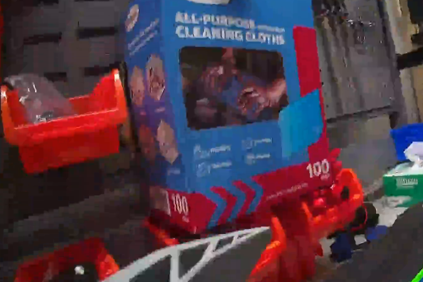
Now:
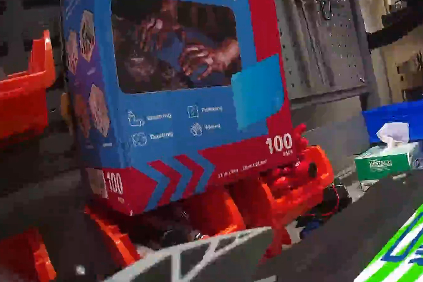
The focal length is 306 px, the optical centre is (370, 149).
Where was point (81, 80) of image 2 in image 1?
[148, 114]
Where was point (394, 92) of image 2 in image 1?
[422, 108]
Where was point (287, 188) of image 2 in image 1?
[323, 208]
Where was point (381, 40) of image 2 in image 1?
[410, 61]
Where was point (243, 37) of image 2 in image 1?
[289, 76]
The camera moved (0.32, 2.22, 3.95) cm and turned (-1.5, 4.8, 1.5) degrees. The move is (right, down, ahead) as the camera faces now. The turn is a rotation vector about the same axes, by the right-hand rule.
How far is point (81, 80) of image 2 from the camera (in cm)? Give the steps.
Same point in image 1: (148, 114)
Lens distortion: too large to triangulate
Estimated depth ≈ 21.8 cm
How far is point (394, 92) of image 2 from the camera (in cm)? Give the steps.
Same point in image 1: (422, 108)
Lens distortion: small
Without the rotation = (422, 108) rotated by (1.5, -4.8, -1.5) degrees = (395, 99)
Disparity in y = 99 − 92 = 7 px, too small to triangulate
Estimated depth ≈ 112.8 cm
